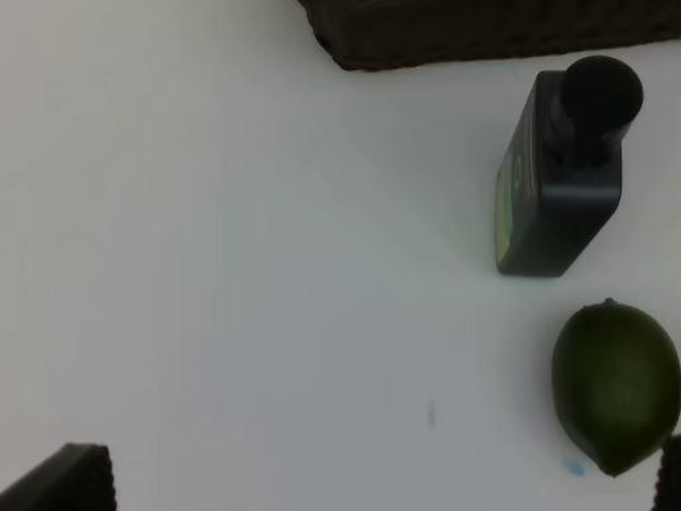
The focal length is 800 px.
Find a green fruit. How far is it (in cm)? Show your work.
Pixel: (618, 386)
Opposite edges: (565, 432), (665, 332)
Size in the image = sqrt((665 - 565)**2 + (432 - 332)**2) = 141 px
True size ~ 6.5 cm
Distance = focal length * true size / size in the image = 800 * 6.5 / 141 = 36.9 cm
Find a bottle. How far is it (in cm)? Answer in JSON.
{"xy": [565, 167], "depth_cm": 33.2}
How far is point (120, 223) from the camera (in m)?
0.437
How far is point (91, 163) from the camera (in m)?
0.450
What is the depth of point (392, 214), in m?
0.444
